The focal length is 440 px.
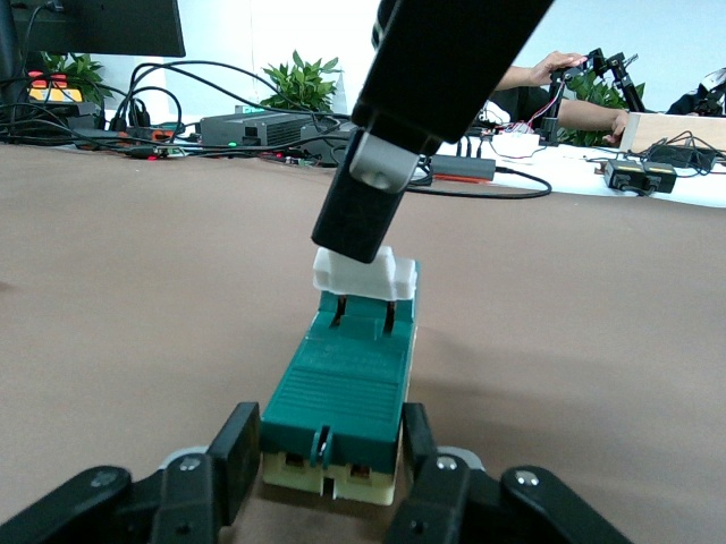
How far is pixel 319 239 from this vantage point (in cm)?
15.7

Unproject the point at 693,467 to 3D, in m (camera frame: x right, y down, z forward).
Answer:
(0.126, 0.073, 0.167)

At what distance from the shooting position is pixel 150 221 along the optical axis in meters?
0.40

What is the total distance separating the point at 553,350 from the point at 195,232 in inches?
11.56

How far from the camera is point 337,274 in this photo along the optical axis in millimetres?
183

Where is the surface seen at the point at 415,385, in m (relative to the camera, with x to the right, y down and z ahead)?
(0.023, 0.051, 0.204)

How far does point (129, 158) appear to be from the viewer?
650 mm

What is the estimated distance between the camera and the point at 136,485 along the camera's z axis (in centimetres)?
11.2

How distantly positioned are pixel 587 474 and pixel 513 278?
0.589 ft

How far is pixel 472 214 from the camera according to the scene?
0.47 m

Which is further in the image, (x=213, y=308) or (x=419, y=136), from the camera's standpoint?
(x=213, y=308)

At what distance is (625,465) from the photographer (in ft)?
0.55

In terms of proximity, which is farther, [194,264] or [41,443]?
[194,264]

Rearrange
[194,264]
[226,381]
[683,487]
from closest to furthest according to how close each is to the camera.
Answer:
1. [683,487]
2. [226,381]
3. [194,264]

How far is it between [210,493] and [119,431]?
0.09 m

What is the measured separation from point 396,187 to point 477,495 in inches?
3.69

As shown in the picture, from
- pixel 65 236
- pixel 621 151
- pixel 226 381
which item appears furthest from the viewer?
pixel 621 151

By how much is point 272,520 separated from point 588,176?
31.85 inches

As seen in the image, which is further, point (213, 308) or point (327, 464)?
point (213, 308)

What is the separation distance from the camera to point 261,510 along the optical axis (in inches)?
5.55

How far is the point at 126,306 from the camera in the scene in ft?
0.84

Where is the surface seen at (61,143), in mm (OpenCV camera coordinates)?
(-505, -222, 723)

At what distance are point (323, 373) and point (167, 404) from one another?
7.5 centimetres
